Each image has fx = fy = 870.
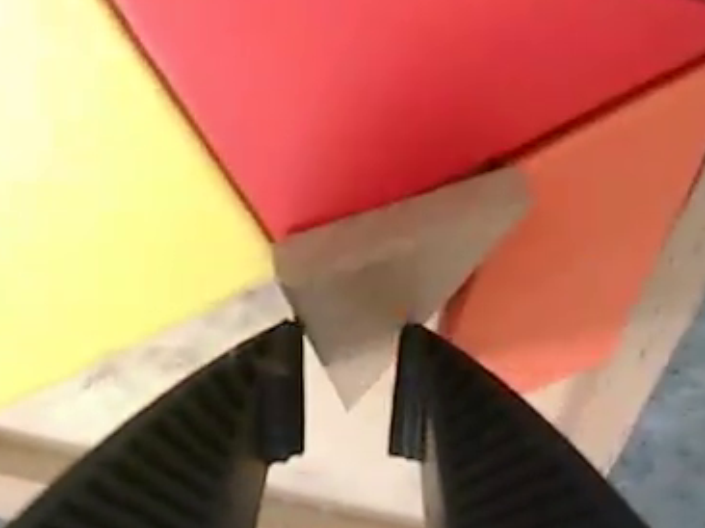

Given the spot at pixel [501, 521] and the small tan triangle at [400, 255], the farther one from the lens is the small tan triangle at [400, 255].
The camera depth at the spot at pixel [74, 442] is 15.0 cm.
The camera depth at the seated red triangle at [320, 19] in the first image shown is 10.6 cm.
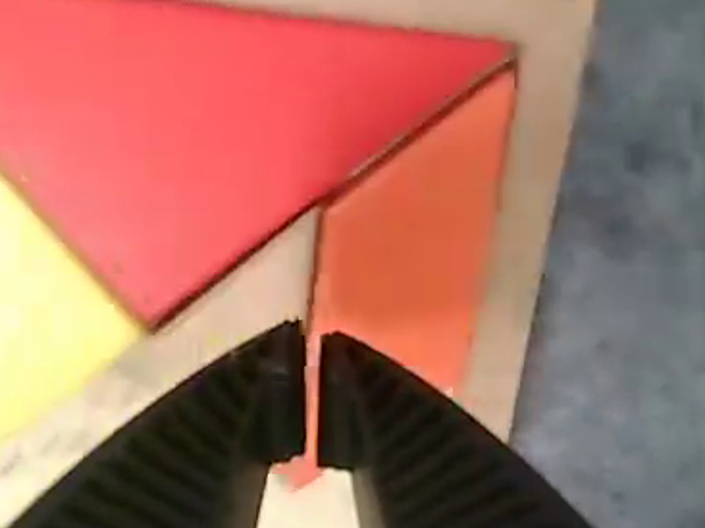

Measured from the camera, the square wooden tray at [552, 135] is 12.8 cm away.
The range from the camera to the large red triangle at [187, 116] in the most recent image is 12.5 cm.
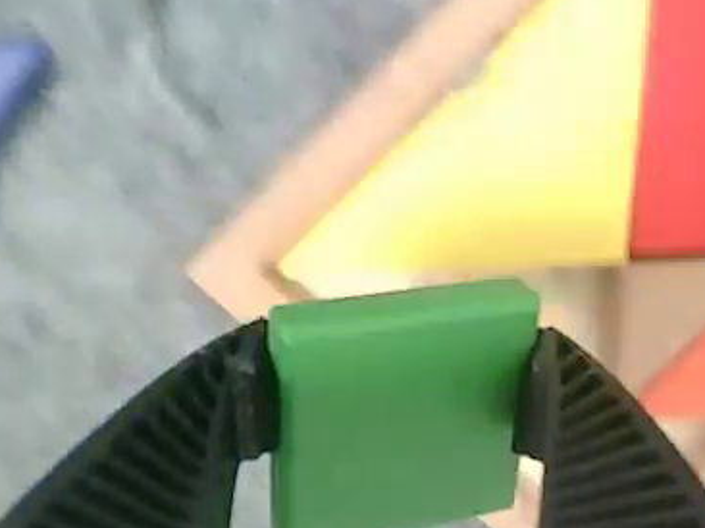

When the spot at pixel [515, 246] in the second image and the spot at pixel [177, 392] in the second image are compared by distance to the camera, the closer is the spot at pixel [177, 392] in the second image.
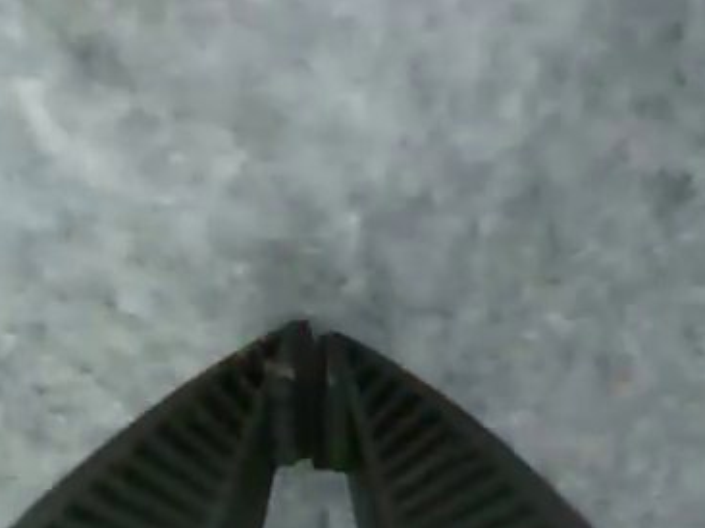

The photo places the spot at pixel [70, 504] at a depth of 9.3 cm.
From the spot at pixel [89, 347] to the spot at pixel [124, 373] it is 0.6 cm.
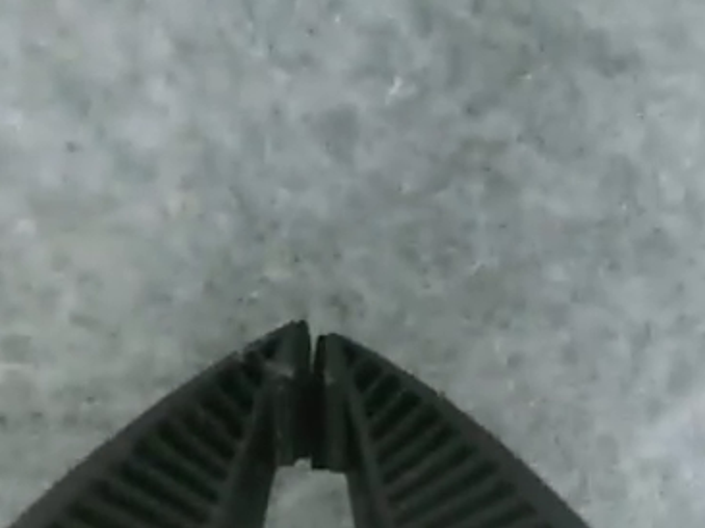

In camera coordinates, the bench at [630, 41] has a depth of 14.1 cm.
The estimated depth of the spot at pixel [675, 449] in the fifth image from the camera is 14.7 cm.
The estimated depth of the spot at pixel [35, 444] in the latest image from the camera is 12.6 cm.
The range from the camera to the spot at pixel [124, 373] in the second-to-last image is 12.1 cm.
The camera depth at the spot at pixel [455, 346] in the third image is 12.4 cm.
